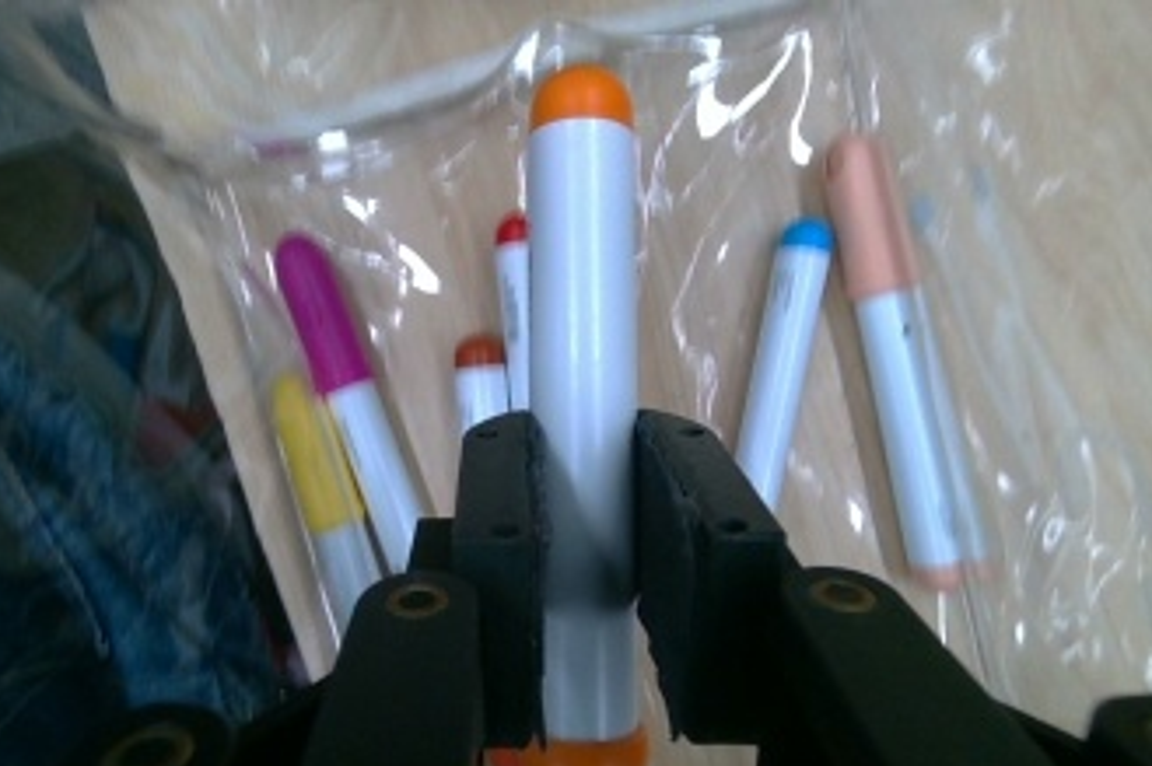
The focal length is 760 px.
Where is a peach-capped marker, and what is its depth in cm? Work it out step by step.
Position in the image: (919, 428)
Edge pixels: (851, 133), (955, 586)
Apparent span = sqrt((955 - 851)**2 + (586 - 133)**2) = 465 px
Actual span ~ 13.3 cm
Distance = focal length * actual span / apparent span = 760 * 13.3 / 465 = 21.7 cm
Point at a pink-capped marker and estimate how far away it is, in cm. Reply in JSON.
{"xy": [344, 386], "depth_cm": 21.5}
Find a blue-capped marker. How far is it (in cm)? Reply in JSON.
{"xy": [803, 253], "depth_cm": 21.4}
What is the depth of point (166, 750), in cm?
5.9
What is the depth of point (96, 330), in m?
0.29
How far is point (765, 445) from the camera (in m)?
0.22
